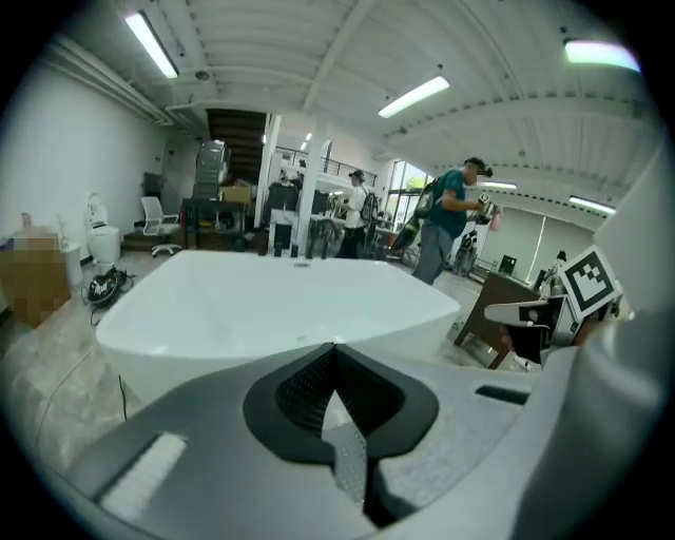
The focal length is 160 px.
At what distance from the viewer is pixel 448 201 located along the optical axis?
106.3cm

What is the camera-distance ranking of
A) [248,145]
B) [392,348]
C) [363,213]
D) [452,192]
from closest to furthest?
1. [392,348]
2. [452,192]
3. [363,213]
4. [248,145]

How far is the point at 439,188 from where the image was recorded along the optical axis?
117.8cm

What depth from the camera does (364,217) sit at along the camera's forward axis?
227.2 centimetres

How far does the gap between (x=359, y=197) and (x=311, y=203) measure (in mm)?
1180

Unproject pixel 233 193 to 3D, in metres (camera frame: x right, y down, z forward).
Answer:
(-1.813, -1.321, 2.381)

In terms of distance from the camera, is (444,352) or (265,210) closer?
(444,352)

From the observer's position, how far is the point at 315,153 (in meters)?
2.663

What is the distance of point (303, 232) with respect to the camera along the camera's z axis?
3123 mm

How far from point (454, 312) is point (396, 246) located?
3.235 feet

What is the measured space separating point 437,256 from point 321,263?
1.002 m

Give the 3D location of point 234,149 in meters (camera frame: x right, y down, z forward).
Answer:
(-2.524, -2.959, 3.009)

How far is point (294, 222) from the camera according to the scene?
261.6cm

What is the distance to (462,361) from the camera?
1.063 metres

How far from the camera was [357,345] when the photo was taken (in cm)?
42.8

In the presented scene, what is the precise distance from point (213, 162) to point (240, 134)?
114.1 cm

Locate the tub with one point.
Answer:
(274,306)

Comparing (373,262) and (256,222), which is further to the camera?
(256,222)
